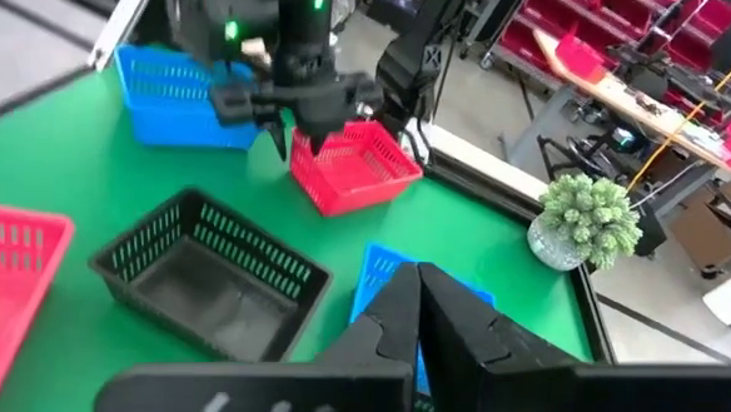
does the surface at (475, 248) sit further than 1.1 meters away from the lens Nope.
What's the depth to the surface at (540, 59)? Approximately 4.05 meters.
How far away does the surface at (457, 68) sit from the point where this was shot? The camera is 3.77 meters from the surface at (457, 68).
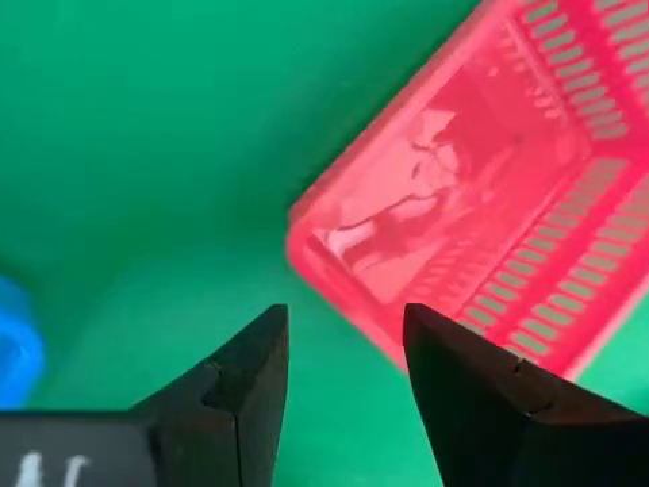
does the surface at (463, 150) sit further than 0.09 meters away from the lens Yep.
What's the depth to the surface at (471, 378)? Approximately 0.07 meters.
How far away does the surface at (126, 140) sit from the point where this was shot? The camera is 0.14 meters from the surface at (126, 140).
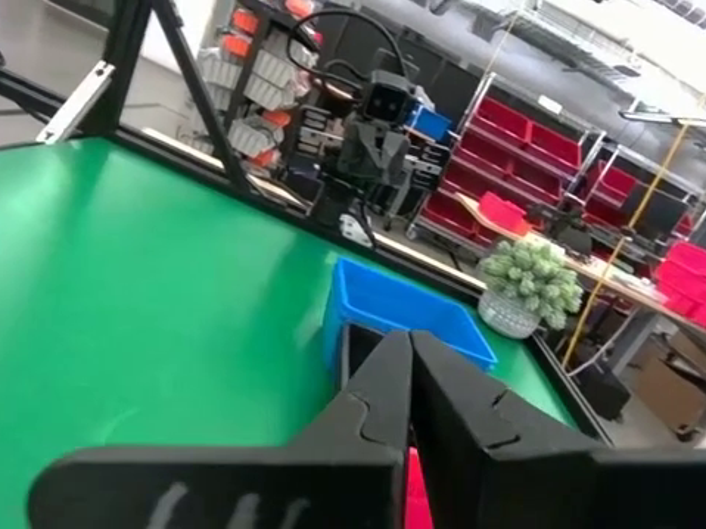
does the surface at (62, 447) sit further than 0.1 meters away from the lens Yep.
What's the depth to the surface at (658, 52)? Approximately 3.87 meters.
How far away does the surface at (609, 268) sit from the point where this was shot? The camera is 2.68 meters from the surface at (609, 268).
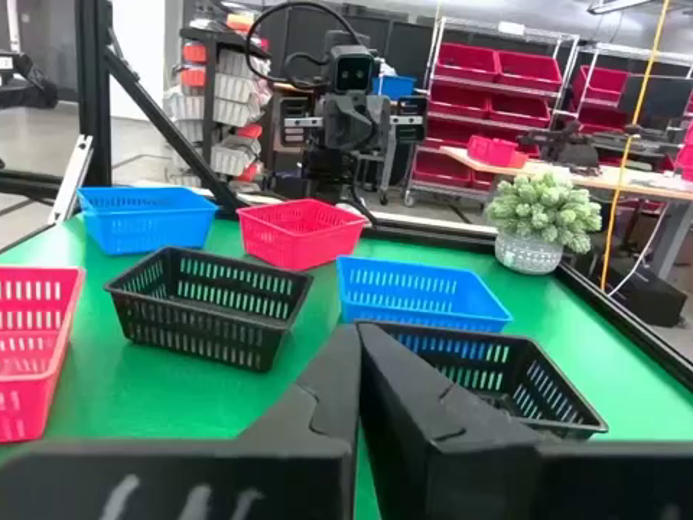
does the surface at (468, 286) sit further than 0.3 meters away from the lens Yep.
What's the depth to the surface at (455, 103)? Approximately 4.33 meters.
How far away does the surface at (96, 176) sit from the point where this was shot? The camera is 0.69 meters from the surface at (96, 176).
